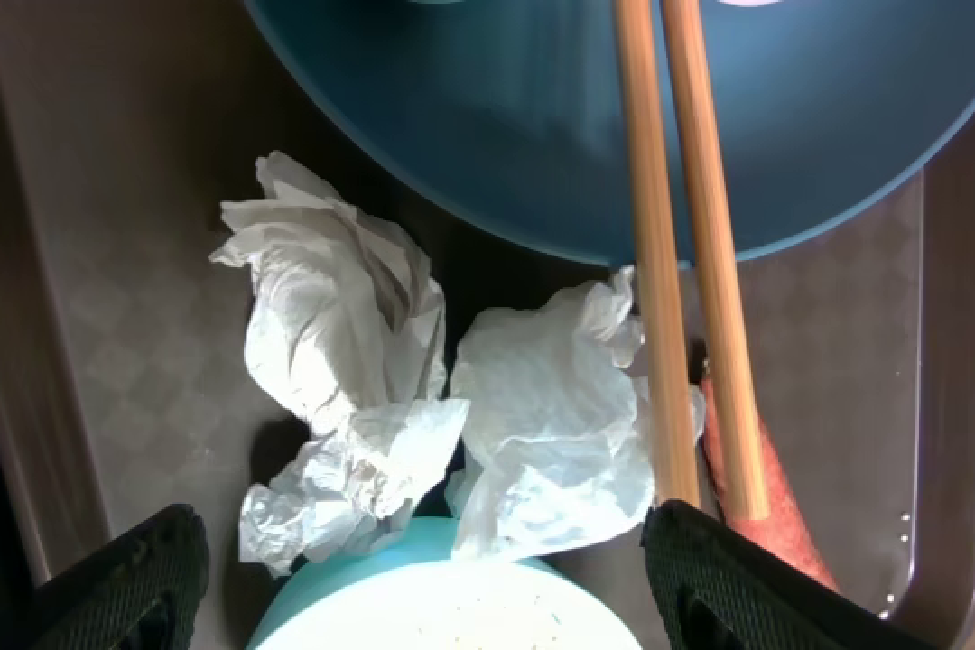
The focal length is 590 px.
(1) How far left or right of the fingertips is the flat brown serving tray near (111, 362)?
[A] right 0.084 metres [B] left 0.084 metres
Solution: B
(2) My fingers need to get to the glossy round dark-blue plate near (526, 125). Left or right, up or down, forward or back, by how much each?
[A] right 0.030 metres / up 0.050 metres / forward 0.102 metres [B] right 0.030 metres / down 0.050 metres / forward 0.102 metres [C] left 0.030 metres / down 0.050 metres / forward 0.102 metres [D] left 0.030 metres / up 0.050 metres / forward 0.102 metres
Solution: A
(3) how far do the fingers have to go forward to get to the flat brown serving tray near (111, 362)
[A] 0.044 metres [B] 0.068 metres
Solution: B
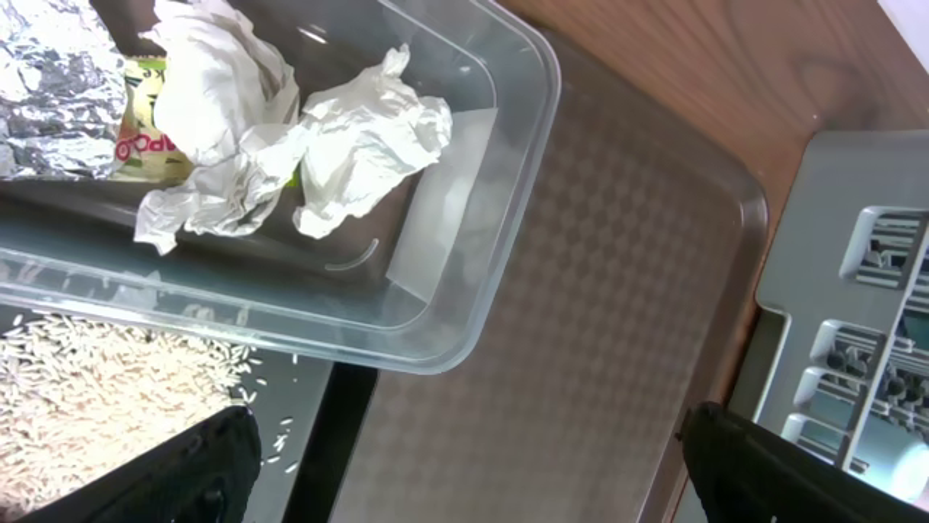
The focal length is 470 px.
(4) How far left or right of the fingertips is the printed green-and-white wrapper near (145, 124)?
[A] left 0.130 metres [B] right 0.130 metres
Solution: A
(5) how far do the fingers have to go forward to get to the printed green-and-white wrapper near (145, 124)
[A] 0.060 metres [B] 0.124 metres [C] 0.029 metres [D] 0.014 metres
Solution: B
